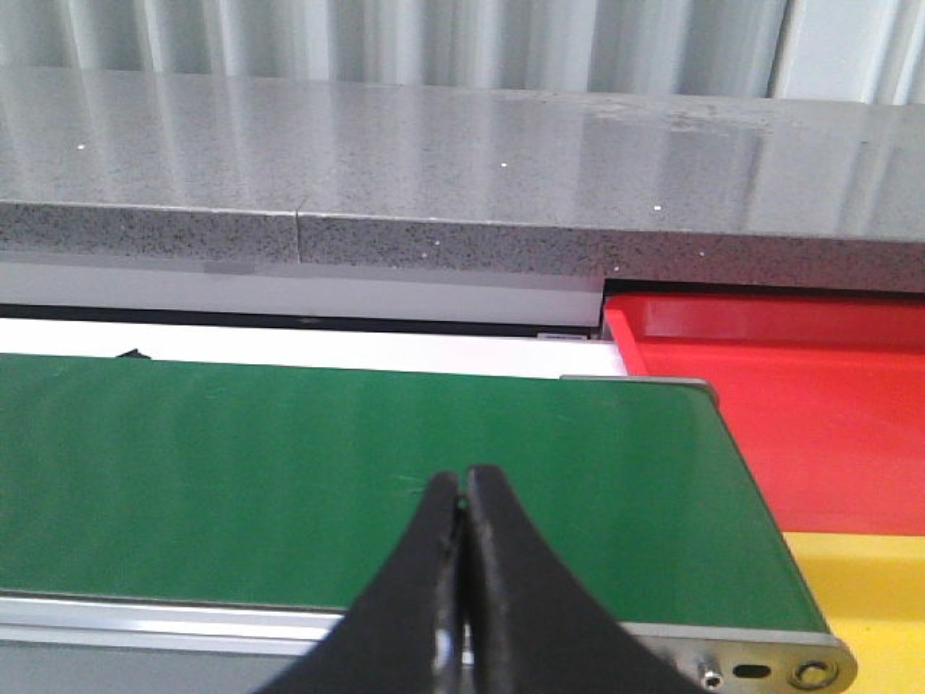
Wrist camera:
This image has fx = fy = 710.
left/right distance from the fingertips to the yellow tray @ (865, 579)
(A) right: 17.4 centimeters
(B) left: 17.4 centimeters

(A) right: 17.4 centimeters

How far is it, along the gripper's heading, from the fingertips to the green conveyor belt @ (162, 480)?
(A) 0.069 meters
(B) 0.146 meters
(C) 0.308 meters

(B) 0.146 meters

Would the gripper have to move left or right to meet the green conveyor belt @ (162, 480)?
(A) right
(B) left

(B) left

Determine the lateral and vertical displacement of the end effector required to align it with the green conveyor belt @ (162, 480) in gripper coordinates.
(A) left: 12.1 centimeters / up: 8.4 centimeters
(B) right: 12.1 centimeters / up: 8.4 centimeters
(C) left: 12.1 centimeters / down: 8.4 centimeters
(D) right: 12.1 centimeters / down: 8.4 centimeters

(C) left: 12.1 centimeters / down: 8.4 centimeters

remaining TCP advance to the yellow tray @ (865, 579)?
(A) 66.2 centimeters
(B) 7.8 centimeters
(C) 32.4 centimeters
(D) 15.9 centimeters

(D) 15.9 centimeters

